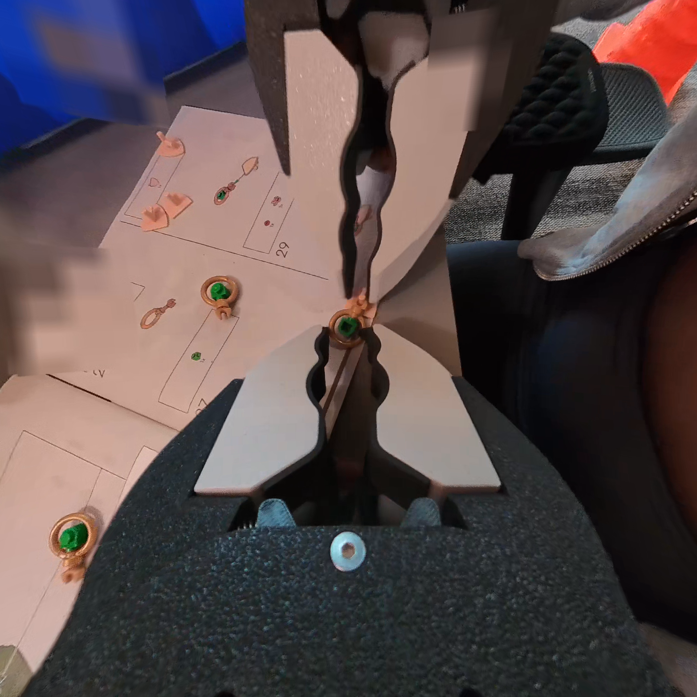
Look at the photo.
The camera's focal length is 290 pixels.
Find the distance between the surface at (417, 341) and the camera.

Around 146 millimetres.

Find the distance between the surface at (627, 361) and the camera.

Around 172 millimetres.

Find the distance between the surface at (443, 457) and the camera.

Around 69 millimetres.

